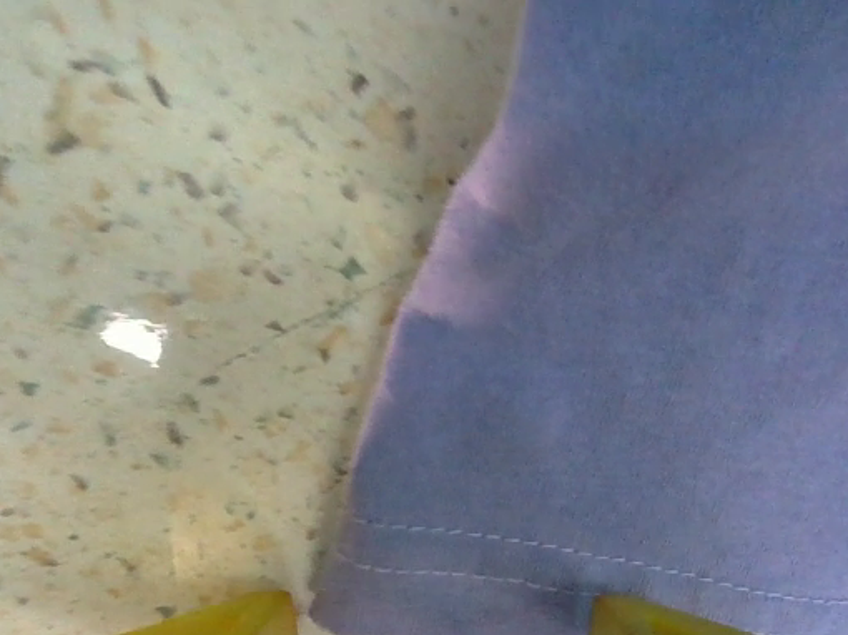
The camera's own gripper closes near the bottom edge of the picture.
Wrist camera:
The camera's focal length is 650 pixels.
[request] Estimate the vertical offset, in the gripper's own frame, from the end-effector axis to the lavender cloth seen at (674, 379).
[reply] up: 1.4 inches
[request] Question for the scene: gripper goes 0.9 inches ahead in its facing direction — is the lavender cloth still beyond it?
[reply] no
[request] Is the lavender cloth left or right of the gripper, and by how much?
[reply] right: 1.2 inches
